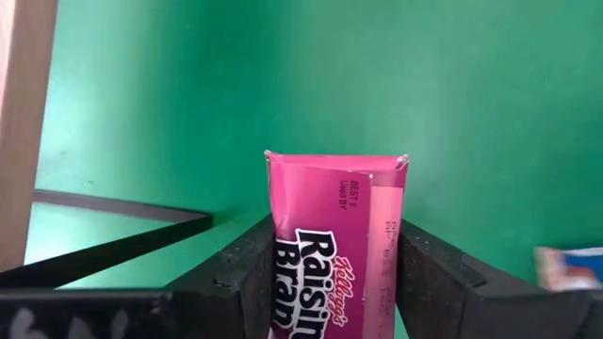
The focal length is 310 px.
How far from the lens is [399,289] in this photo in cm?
8.9

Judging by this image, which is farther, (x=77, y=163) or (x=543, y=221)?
(x=77, y=163)

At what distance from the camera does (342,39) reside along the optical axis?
21.2 cm

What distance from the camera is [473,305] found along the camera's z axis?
0.186 feet

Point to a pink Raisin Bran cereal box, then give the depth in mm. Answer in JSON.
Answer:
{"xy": [335, 234], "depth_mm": 80}

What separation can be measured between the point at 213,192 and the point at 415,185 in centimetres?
14.1

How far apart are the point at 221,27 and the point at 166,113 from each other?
0.250 ft

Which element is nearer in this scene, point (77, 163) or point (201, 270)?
point (201, 270)

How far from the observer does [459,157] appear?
19.8cm

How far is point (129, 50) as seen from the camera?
0.235m

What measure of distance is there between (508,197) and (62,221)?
326mm

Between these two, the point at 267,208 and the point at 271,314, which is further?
the point at 267,208

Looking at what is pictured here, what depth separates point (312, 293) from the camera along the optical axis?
0.082 m

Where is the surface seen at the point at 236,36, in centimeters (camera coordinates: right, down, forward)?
(-4.9, -10.0, 22.2)

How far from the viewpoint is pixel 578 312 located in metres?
0.037

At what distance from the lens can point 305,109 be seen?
214 millimetres

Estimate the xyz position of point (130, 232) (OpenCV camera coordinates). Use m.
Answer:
(-0.133, 0.046, 0.231)

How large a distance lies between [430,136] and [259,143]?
0.116 meters
